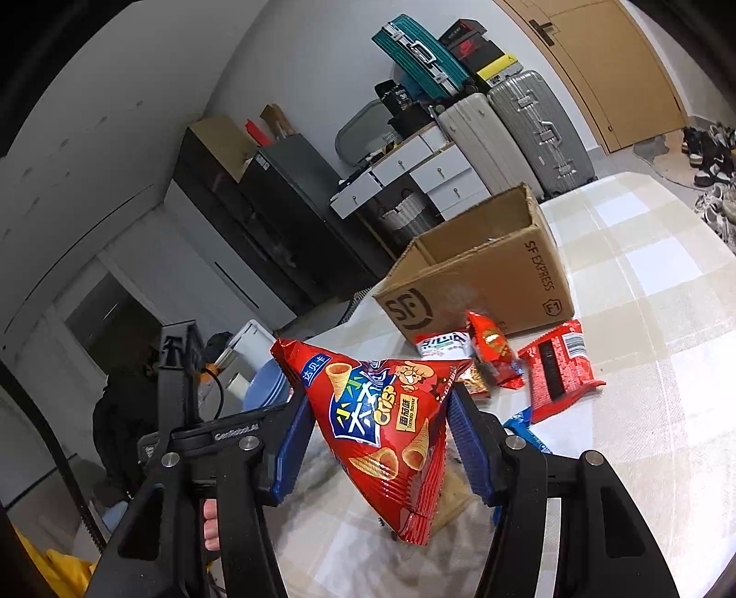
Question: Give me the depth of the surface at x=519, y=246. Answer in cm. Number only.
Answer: 20.3

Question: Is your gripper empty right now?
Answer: No, I'm holding a snack bag between my fingers.

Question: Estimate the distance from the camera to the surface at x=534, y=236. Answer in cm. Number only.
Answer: 19.2

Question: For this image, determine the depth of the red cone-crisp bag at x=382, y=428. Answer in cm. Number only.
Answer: 9.1

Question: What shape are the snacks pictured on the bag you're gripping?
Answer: They are cone-shaped.

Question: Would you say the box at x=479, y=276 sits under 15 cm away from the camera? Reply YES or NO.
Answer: NO

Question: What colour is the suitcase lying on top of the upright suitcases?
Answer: Teal green

